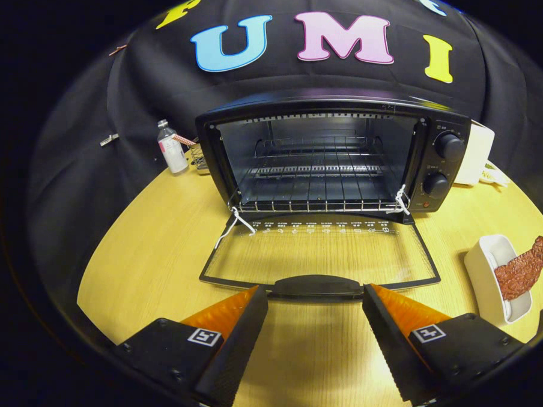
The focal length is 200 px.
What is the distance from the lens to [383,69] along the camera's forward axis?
0.47m

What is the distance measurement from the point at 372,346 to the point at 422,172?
0.25m

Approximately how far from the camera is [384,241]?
9.16 inches

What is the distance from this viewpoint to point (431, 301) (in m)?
0.14

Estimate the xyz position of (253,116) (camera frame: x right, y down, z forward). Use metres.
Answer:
(-0.025, -0.109, 0.198)

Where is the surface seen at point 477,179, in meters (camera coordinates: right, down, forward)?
(0.434, -0.070, 0.241)

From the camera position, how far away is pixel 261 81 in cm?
59.6

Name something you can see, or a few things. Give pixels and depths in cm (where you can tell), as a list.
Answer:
- wire rack [315, 167]
- pale wooden table [162, 239]: 34.2 cm
- small clear plastic bottle [171, 148]
- white oblong dish [485, 275]
- black toaster oven [337, 156]

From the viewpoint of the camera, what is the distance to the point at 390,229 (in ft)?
0.81

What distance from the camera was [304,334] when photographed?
0.528 feet

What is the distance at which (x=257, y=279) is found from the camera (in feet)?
0.76

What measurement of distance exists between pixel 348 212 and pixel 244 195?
6.51 inches

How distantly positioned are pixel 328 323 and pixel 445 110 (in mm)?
308

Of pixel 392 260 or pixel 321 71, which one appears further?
pixel 321 71

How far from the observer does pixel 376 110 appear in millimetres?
159

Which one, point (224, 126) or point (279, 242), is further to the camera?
point (279, 242)

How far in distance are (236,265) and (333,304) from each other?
141 mm

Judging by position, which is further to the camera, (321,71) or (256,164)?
(321,71)
